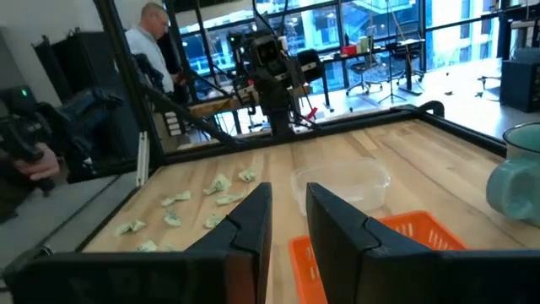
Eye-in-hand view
Lateral shift needed to align the end effector with the teal cup? Roughly is fine. 10 inches to the right
To center the gripper on the orange basket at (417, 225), go left or right? right
find the forward offset of the teal cup from the fingertips along the gripper's pointing direction
Roughly is fine. about 6 inches
Given the gripper's current pointing direction, how far ahead of the fingertips is the orange basket? Roughly is fine. about 6 inches
